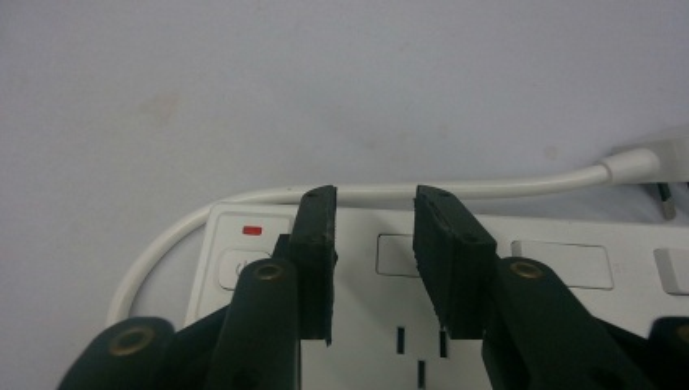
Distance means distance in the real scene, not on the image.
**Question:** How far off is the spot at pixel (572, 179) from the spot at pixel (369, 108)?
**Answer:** My estimate is 92 mm.

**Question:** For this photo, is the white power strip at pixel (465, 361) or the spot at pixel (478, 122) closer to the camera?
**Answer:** The white power strip at pixel (465, 361) is closer.

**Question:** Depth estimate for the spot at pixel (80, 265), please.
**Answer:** About 151 mm.

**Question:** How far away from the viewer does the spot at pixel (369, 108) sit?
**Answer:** Looks like 173 mm.

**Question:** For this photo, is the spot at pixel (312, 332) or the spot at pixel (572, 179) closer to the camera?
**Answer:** That's the spot at pixel (312, 332).

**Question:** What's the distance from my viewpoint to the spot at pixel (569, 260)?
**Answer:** About 112 mm from the camera.

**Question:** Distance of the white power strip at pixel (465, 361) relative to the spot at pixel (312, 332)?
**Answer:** ~55 mm

